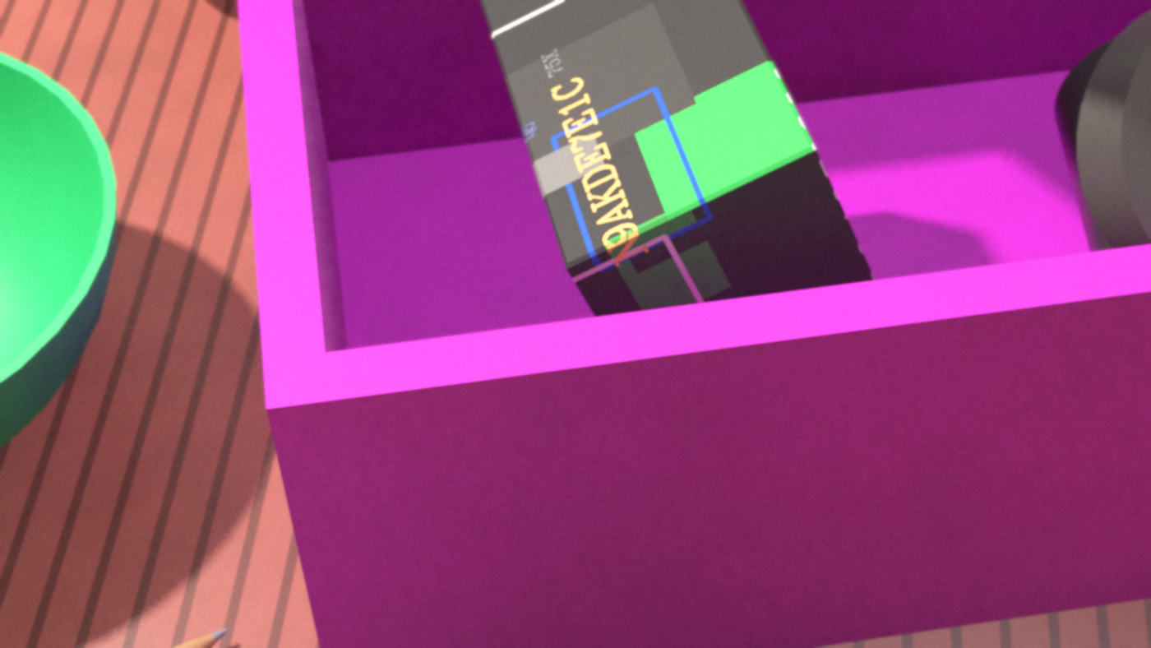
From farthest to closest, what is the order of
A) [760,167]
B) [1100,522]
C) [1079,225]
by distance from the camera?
[1079,225] > [1100,522] > [760,167]

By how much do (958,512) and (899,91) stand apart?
198 millimetres

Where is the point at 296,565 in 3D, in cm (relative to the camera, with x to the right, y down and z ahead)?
(-7.1, 6.2, 51.3)

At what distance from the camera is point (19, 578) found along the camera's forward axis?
512 mm

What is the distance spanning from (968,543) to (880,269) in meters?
0.122

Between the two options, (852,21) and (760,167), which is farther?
(852,21)

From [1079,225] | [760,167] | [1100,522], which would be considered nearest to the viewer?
[760,167]

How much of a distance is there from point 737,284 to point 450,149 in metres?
0.182

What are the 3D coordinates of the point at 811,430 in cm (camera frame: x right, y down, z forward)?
(5.0, 2.3, 42.6)

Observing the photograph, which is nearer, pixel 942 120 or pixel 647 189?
pixel 647 189

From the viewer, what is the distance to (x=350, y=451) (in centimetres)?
40.7

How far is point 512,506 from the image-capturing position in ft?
1.410

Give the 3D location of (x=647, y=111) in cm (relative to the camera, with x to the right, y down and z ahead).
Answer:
(1.6, -4.8, 45.5)

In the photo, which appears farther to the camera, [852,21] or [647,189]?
[852,21]

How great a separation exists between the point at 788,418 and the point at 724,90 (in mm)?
78

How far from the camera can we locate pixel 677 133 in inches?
17.55

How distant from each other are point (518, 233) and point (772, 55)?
0.308ft

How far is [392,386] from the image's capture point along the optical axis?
0.396 metres

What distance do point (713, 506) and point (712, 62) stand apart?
10.1cm

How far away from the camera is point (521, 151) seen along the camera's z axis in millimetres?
605

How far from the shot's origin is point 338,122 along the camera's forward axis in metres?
0.592

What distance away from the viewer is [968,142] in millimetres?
603

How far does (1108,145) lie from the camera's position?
0.460 m
